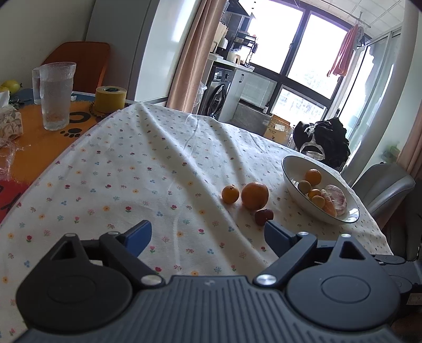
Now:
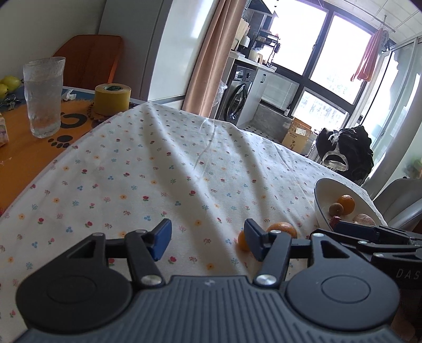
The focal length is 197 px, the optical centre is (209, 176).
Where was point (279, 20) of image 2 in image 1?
[257, 21]
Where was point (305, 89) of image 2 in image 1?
[283, 86]
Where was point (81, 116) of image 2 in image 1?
[84, 113]
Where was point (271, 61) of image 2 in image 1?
[249, 61]
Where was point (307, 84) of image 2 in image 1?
[285, 81]
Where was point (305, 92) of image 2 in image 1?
[282, 90]
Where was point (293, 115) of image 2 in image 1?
[271, 112]
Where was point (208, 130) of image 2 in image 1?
[192, 122]
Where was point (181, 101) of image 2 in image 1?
[164, 103]
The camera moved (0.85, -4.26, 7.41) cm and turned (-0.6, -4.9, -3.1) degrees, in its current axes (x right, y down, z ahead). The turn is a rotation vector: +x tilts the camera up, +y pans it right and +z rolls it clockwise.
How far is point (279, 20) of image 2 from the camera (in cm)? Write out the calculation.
In image 1: (257, 21)
Lens distortion: too large to triangulate
Depth by eye ≈ 199.9 cm
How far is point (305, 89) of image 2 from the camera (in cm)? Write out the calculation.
In image 1: (283, 86)
Lens distortion: too large to triangulate
Depth by eye ≈ 227.3 cm
